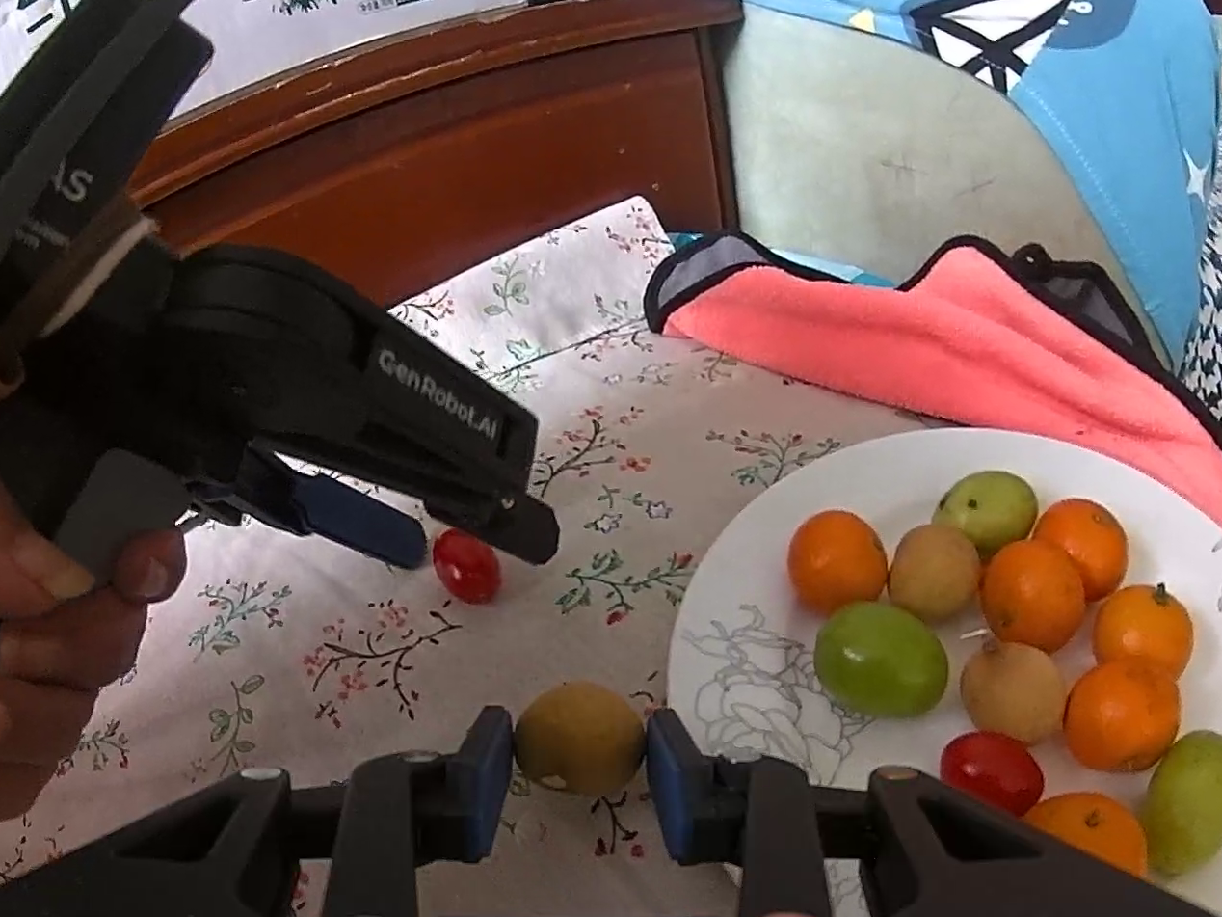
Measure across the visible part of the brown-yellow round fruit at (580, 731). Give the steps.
Real size ≈ 2.1 cm
Edges: (568, 791), (591, 683)
Size in pixels = √((591 - 568)² + (791 - 683)²) = 110 px
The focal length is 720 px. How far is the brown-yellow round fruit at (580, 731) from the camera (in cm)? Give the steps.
Depth = focal length × real size / size in pixels = 720 × 2.1 / 110 = 13.7 cm
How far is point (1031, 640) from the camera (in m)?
0.16
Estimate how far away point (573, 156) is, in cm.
37.4
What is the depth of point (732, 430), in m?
0.28
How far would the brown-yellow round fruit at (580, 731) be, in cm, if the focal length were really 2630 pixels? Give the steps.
Depth = focal length × real size / size in pixels = 2630 × 2.1 / 110 = 50.2 cm
